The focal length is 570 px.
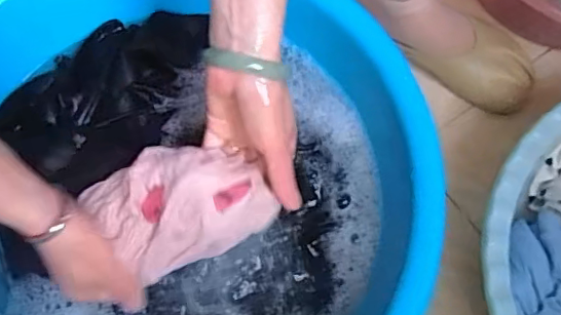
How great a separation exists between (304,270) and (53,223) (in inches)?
9.38

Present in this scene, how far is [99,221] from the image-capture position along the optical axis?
0.49 m

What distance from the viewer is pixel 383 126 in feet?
1.89

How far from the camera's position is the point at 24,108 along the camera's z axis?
23.48 inches

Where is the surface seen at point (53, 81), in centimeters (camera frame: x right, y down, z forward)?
(-24.0, -8.1, 60.0)

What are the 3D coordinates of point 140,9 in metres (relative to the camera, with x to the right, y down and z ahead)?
(-0.152, -0.160, 0.616)

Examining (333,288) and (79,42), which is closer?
(333,288)

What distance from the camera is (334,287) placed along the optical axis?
54.5 cm

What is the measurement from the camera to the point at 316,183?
0.58 meters

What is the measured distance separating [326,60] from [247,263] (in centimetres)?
22.5

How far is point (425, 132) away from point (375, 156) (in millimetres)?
82

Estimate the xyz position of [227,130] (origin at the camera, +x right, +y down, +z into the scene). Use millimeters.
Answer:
(-43, -22, 470)

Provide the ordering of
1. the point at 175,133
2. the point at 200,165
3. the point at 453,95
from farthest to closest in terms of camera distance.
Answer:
the point at 453,95, the point at 175,133, the point at 200,165

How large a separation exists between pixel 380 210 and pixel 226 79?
22.6 centimetres

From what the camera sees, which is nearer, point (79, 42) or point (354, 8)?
point (354, 8)

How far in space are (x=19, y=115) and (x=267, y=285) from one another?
1.038 feet

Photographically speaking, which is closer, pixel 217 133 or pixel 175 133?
pixel 217 133

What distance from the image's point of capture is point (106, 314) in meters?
0.54

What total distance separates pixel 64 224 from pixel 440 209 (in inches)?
11.94

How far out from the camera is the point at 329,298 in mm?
541

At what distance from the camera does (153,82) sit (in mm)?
596

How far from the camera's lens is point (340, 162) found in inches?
22.83

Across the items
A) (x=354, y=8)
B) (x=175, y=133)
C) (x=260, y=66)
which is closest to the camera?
(x=260, y=66)
